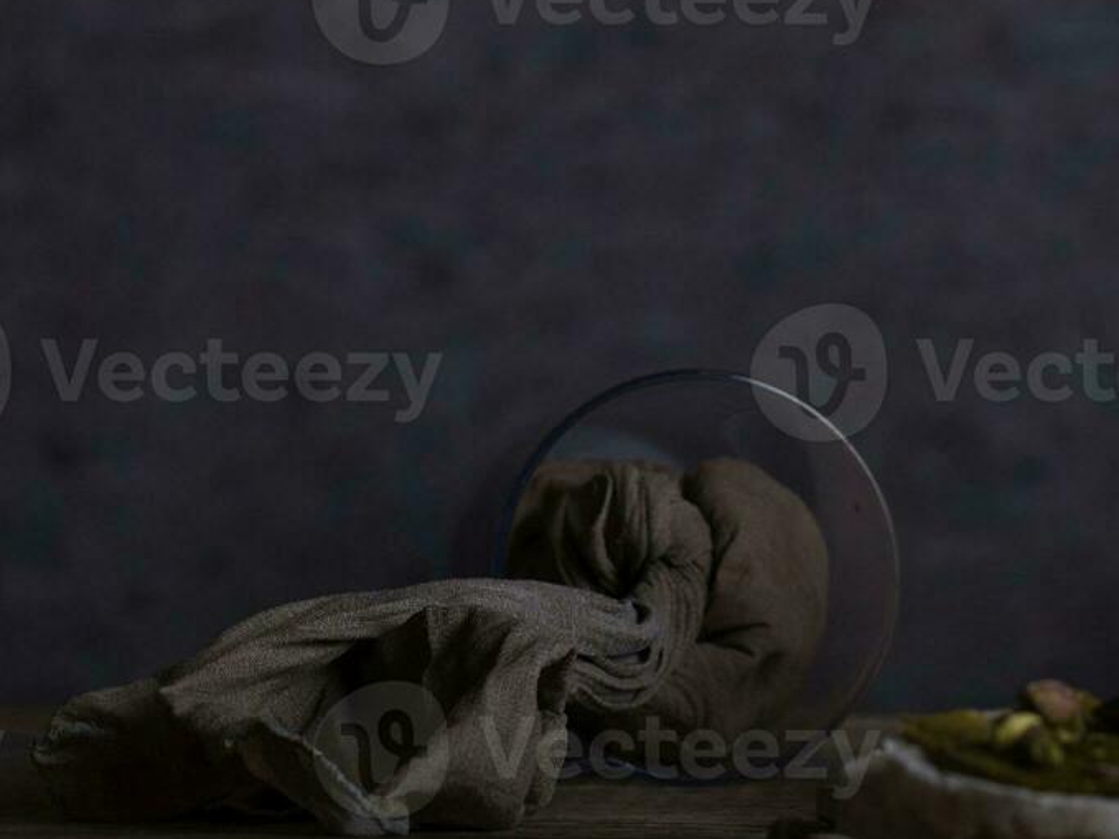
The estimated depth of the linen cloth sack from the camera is 0.929 m.
